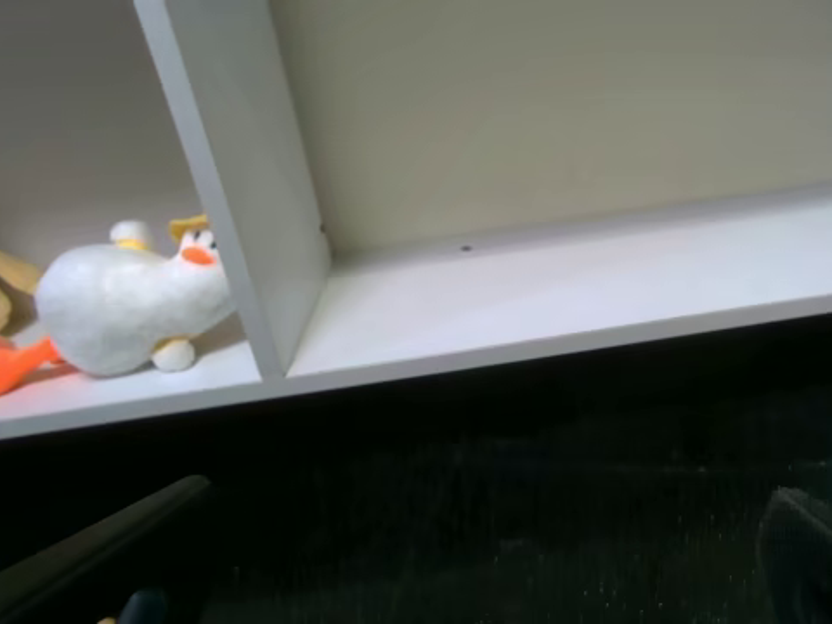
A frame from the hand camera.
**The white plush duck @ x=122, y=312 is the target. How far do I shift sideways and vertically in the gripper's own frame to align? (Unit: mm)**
It's 199 mm left and 65 mm down in the gripper's frame.

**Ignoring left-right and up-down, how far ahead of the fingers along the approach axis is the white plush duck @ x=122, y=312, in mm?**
187 mm more.

